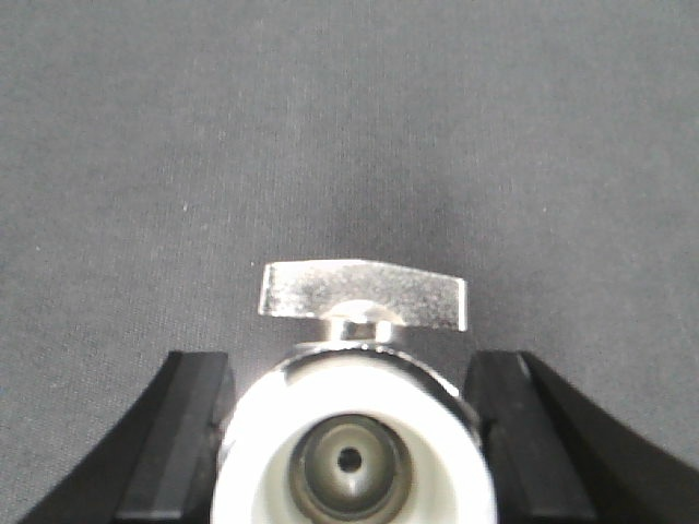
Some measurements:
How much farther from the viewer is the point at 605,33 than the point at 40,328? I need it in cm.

7 centimeters.

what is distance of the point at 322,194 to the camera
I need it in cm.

32 centimeters.

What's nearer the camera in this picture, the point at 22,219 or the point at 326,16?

The point at 22,219.

